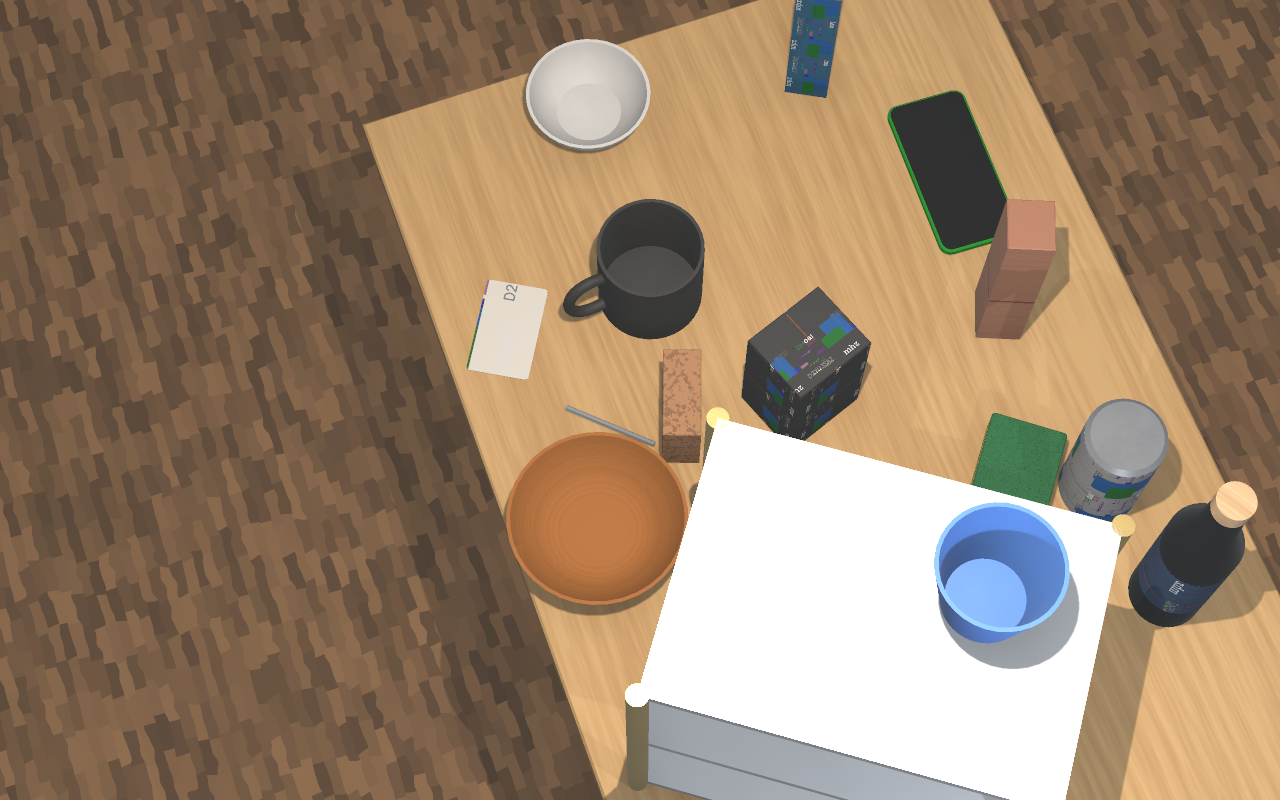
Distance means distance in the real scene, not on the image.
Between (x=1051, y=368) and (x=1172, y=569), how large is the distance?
25.5 cm

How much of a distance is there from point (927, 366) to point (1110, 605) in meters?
0.253

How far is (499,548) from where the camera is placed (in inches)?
101.91

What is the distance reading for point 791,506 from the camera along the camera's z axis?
150.4 centimetres

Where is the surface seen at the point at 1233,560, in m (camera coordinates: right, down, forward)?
(0.446, 0.121, 1.628)

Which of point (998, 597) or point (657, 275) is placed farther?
point (657, 275)

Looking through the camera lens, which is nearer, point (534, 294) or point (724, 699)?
point (724, 699)

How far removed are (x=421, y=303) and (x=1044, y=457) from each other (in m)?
1.113

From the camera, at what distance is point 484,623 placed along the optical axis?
255.5 centimetres

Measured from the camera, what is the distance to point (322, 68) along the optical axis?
282.9cm

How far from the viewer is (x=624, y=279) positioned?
1.875m

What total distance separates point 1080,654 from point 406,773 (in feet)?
3.931

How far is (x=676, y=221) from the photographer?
5.996 feet

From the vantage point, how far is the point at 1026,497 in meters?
1.775

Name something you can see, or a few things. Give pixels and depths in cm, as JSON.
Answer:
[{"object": "card", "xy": [507, 329], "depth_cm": 186.1}]

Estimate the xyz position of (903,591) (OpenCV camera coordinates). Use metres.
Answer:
(0.180, 0.131, 1.482)

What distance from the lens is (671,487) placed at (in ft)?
5.829

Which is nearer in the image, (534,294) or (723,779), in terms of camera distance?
(723,779)
